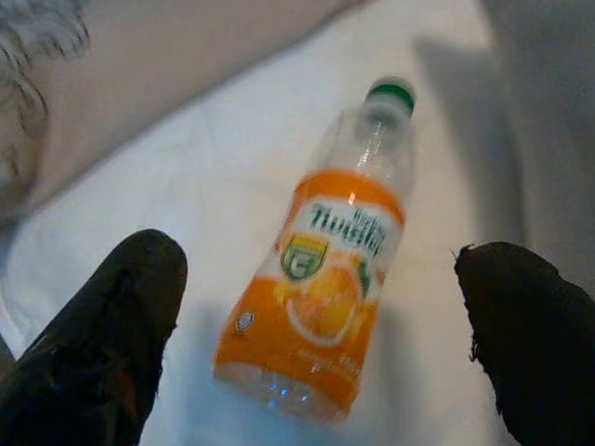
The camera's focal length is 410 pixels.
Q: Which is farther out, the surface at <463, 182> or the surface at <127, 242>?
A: the surface at <463, 182>
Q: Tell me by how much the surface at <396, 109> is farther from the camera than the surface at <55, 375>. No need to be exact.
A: about 18 centimetres
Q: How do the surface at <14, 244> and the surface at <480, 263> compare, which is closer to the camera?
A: the surface at <480, 263>
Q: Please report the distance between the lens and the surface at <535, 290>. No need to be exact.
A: about 8 centimetres
